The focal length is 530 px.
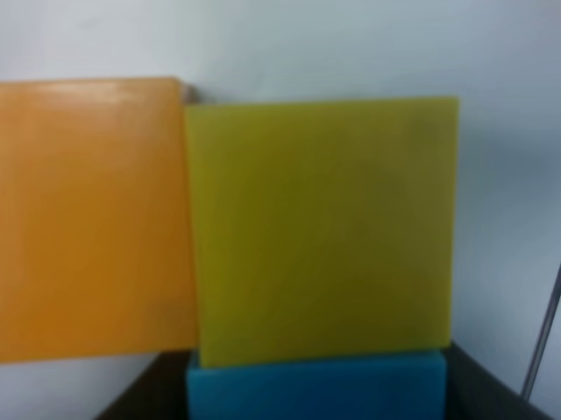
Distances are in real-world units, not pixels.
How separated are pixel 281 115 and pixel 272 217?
1.6 centimetres

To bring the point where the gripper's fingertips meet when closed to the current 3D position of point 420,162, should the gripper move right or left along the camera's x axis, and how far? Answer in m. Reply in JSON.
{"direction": "right", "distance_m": 0.020}

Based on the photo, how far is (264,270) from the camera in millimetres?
89

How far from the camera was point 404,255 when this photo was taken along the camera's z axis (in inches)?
3.56

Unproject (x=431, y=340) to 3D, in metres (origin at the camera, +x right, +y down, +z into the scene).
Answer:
(0.026, 0.023, 0.094)

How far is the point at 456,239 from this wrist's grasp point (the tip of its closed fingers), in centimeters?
4.4

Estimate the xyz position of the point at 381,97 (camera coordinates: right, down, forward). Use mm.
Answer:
(21, -24, 113)

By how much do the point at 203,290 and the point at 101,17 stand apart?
0.058 m

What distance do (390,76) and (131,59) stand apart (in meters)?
0.053

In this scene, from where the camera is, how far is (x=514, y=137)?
0.392 ft

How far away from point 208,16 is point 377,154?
1.85 inches

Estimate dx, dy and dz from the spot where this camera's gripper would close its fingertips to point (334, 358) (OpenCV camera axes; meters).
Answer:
(0.007, -0.004, -0.027)

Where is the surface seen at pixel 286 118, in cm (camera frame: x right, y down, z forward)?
(0.1, -1.4, 8.3)

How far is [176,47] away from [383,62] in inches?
1.67

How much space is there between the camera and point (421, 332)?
0.094 meters

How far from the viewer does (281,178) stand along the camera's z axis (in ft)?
0.280

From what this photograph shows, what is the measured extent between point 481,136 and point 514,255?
30mm

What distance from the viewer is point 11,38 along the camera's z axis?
0.103 m

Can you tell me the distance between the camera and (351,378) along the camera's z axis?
0.304 ft

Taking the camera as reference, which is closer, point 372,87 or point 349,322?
point 349,322

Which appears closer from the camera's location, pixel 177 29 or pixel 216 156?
pixel 216 156

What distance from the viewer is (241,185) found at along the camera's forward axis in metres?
0.085

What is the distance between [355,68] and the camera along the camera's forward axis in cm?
11.1
